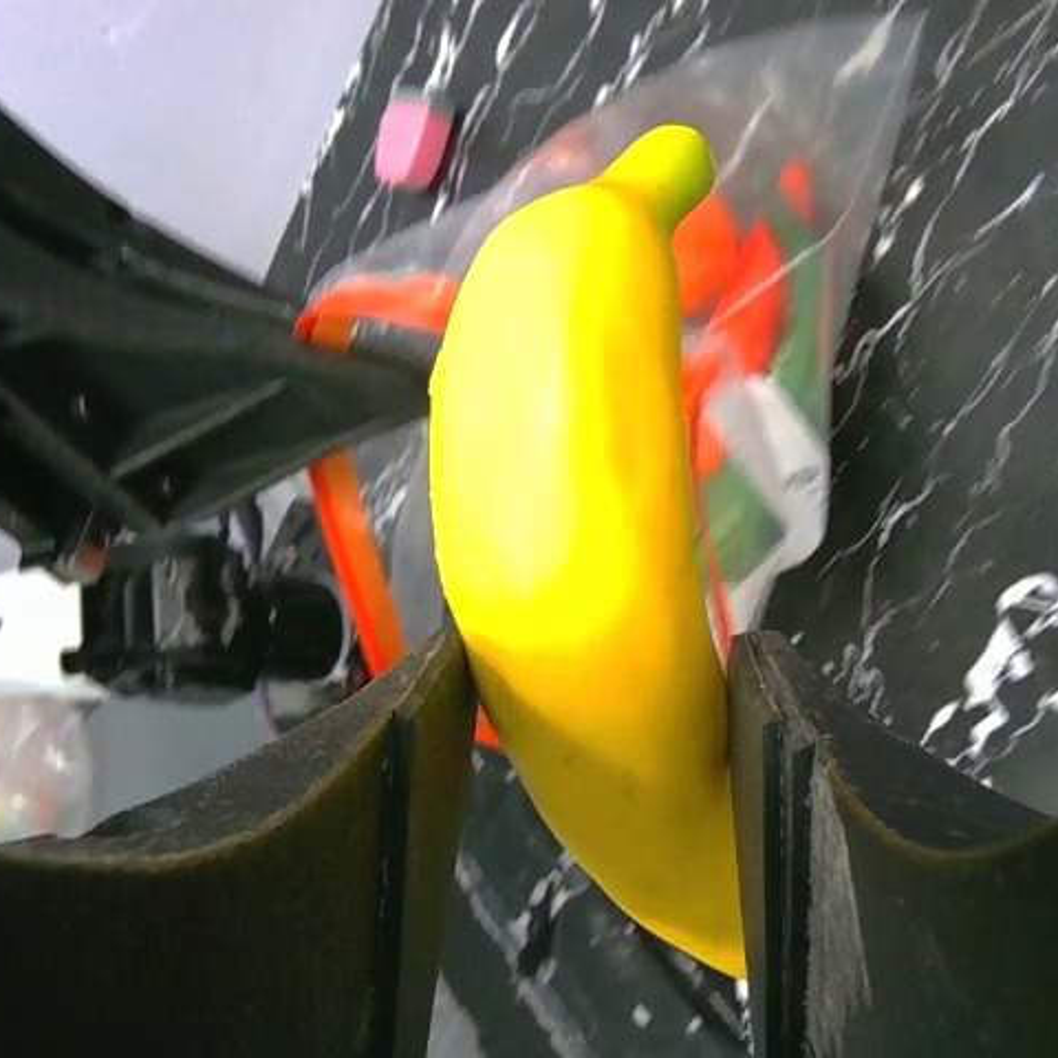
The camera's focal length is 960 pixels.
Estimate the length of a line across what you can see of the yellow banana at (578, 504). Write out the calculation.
True size ≈ 10.3 cm
Edges: (566, 190), (593, 877)
Size in pixels = √((593 - 566)² + (877 - 190)²) = 688 px
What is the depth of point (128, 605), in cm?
45.4
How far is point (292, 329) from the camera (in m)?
0.229
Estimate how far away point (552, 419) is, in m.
0.118
